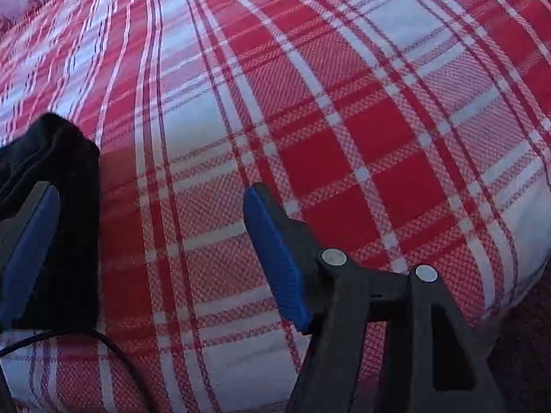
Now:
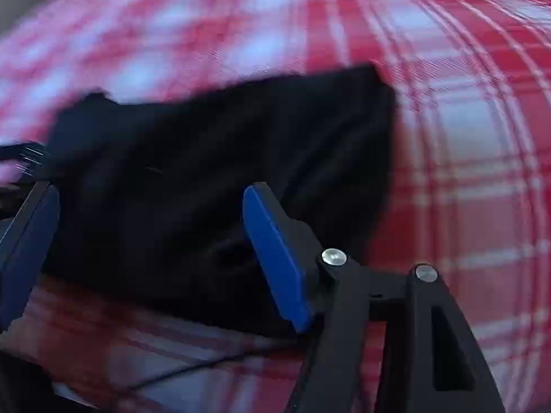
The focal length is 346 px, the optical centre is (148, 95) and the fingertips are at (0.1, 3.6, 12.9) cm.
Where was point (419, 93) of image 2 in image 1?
[151, 109]
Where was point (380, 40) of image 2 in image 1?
[140, 71]
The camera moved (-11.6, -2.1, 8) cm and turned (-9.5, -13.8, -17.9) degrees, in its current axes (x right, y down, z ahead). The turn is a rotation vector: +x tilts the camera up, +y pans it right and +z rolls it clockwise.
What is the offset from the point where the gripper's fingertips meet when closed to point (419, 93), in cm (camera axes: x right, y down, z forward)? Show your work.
Match in image 1: (151, 109)
Lens distortion: too large to triangulate
Depth ≈ 18.3 cm
Right of the camera ≈ 18.6 cm
Down from the camera ≈ -0.2 cm
Offset = (right, down, depth) - fingertips = (18.6, -0.2, 18.3) - (0.1, 3.6, 12.9) = (18.5, -3.8, 5.4) cm
Between the fingers? no
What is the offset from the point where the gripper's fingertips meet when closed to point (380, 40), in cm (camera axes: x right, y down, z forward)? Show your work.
Match in image 1: (140, 71)
Lens distortion: too large to triangulate
Depth ≈ 25.3 cm
Right of the camera ≈ 20.5 cm
Down from the camera ≈ -4.9 cm
Offset = (right, down, depth) - fingertips = (20.5, -4.9, 25.3) - (0.1, 3.6, 12.9) = (20.4, -8.5, 12.4) cm
Between the fingers? no
